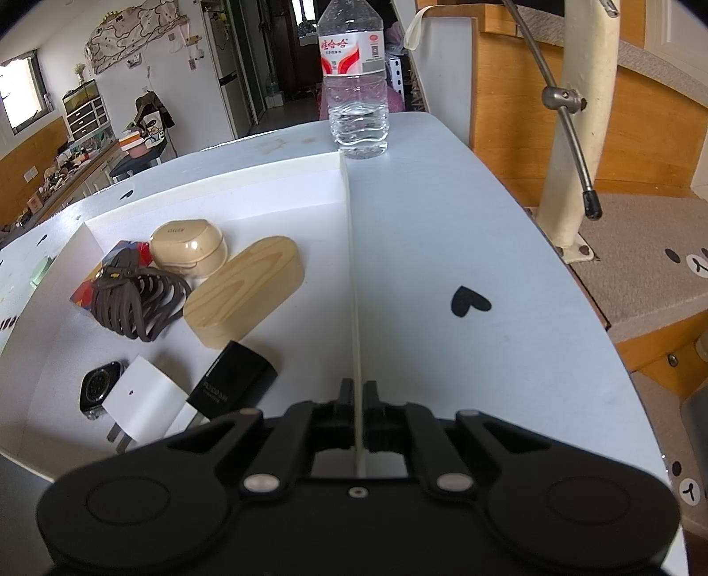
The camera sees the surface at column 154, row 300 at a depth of 0.199 m.
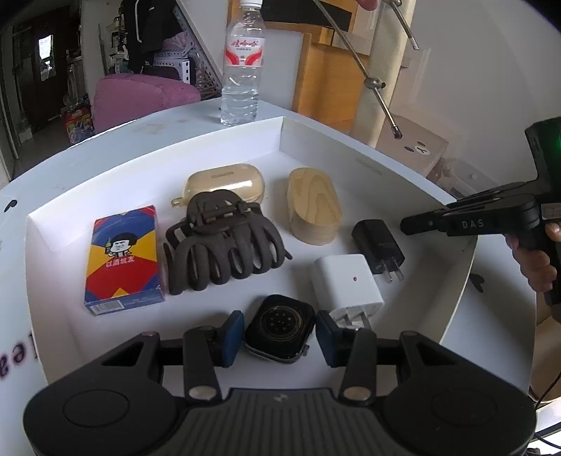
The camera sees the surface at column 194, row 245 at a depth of 0.159 m.
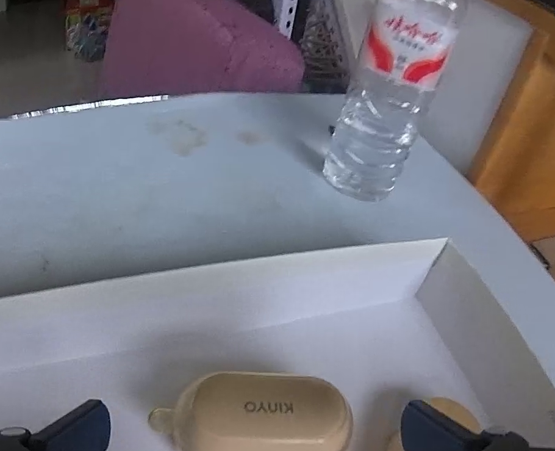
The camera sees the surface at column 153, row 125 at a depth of 0.386 m.
